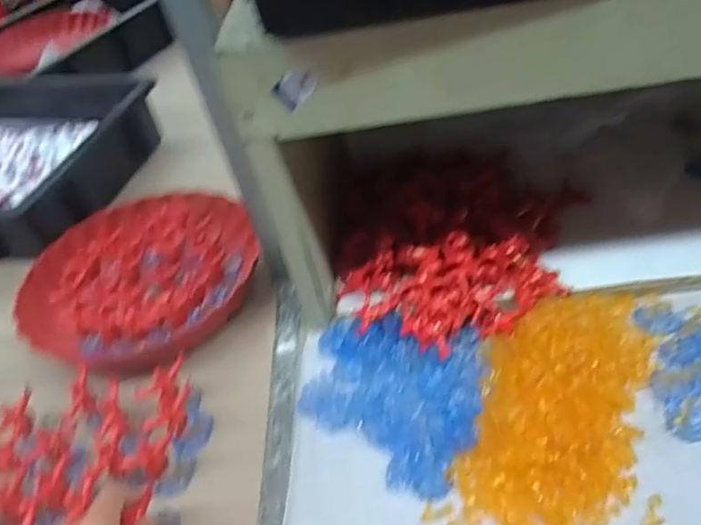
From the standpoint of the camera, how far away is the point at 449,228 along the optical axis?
0.52 metres

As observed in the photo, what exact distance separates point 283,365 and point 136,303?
0.16 metres

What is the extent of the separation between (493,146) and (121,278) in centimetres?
41.8

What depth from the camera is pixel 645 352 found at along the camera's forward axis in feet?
1.51

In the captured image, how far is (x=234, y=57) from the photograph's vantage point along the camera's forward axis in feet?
1.19

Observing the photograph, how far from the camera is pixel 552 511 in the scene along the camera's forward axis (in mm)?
379

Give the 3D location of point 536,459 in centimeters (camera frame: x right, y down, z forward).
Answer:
(13.2, 14.0, 39.7)

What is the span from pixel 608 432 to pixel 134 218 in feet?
1.74

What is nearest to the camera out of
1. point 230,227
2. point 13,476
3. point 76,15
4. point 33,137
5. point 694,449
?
point 694,449

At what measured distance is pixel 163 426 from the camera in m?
0.46

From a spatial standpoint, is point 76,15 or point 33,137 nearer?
point 33,137

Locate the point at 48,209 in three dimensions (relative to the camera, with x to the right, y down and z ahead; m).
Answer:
(-0.348, -0.061, 0.674)

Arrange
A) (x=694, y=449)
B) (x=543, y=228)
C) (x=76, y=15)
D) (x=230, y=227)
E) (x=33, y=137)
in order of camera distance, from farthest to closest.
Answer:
(x=76, y=15) → (x=33, y=137) → (x=230, y=227) → (x=543, y=228) → (x=694, y=449)

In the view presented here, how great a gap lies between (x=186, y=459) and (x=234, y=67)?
305mm

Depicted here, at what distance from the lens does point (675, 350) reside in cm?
45.3

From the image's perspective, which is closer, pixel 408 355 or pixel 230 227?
pixel 408 355

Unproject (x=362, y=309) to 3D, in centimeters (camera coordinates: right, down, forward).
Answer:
(1.1, 4.3, 51.7)

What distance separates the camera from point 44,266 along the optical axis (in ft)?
2.00

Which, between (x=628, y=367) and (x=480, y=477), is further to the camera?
(x=628, y=367)

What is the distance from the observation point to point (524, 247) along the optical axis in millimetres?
520

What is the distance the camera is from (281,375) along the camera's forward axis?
0.51 metres

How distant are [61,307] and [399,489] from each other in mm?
384

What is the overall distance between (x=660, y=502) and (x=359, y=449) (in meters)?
0.21
